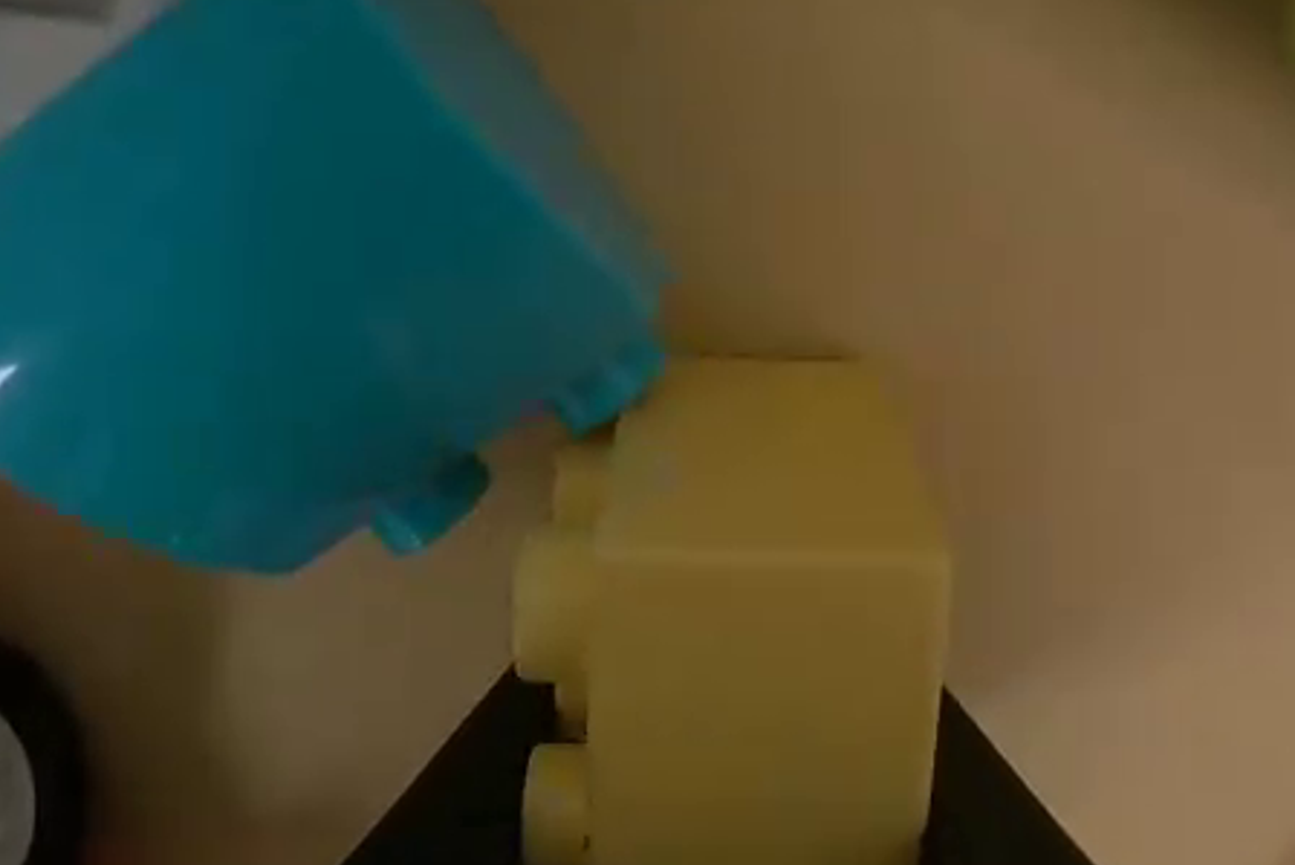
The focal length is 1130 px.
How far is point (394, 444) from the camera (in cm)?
6.4
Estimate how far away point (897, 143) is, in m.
0.086
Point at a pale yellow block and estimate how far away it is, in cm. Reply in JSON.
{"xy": [770, 545], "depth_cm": 6.0}
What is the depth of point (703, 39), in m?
0.084
